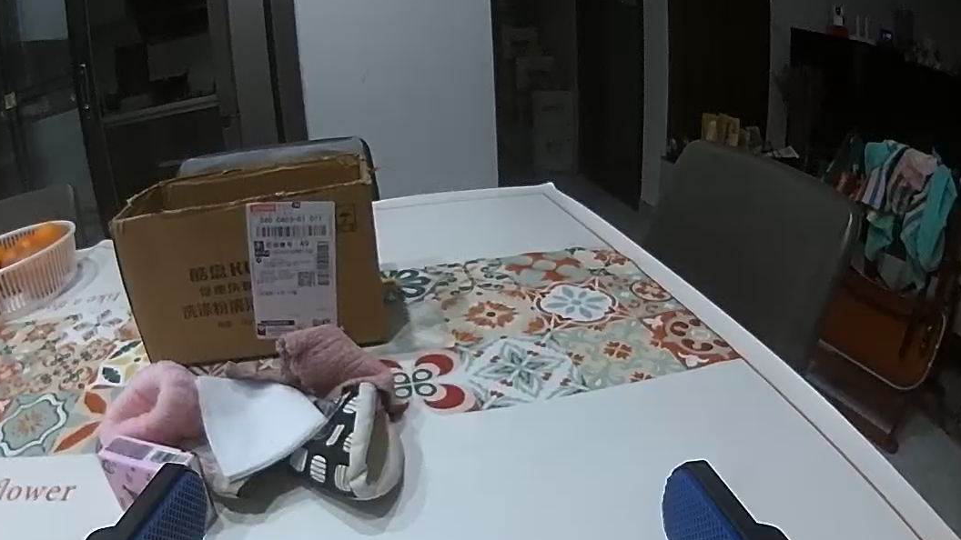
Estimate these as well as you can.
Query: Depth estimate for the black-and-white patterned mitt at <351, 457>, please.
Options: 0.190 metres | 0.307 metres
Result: 0.307 metres
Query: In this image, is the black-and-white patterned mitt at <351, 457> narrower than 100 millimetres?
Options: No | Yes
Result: Yes
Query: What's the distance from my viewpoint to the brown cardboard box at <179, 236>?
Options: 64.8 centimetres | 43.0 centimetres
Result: 43.0 centimetres
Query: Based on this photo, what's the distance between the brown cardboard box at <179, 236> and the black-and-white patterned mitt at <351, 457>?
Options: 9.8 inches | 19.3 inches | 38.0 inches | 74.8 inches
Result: 9.8 inches
